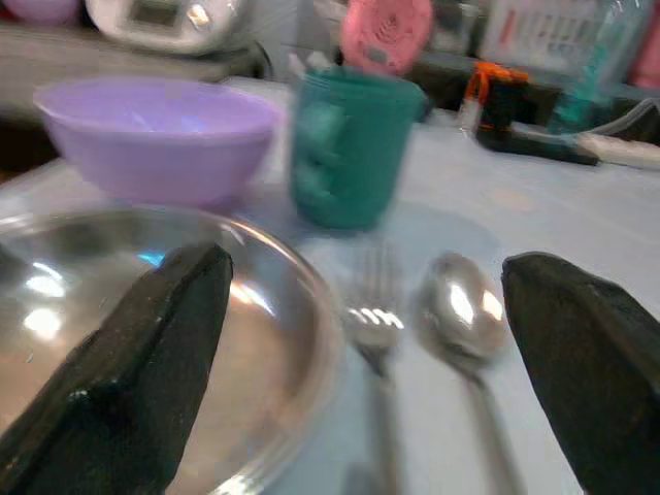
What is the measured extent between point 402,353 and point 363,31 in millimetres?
527

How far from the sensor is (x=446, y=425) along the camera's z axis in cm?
15.0

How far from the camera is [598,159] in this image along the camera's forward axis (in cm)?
52.8

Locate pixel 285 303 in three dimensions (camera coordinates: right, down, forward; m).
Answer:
(-0.020, 0.026, 0.178)

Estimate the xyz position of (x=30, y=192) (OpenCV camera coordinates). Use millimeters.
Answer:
(-195, -32, 269)

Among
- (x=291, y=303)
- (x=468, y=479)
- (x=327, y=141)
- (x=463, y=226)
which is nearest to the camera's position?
(x=468, y=479)

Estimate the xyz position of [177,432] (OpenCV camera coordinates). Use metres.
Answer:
(-0.026, 0.032, 0.070)

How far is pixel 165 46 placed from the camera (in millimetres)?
709

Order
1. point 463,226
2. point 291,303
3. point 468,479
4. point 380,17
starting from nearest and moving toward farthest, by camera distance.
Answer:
point 468,479 < point 291,303 < point 463,226 < point 380,17

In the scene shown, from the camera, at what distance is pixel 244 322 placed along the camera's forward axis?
0.175 meters

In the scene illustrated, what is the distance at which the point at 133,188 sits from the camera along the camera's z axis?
0.222 metres

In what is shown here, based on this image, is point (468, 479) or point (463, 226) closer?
point (468, 479)

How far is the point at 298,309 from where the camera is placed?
0.561ft

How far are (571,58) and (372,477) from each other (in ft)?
2.372

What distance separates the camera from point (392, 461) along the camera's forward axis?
135mm

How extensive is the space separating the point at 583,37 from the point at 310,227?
61.1 cm

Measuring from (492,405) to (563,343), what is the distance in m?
0.097

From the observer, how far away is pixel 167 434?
6.6cm

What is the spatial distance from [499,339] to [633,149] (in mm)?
521

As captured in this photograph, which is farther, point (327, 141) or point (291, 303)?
point (327, 141)

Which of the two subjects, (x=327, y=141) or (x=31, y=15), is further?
(x=31, y=15)

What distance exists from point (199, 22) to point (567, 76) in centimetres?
60.2

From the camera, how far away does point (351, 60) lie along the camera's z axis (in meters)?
0.603
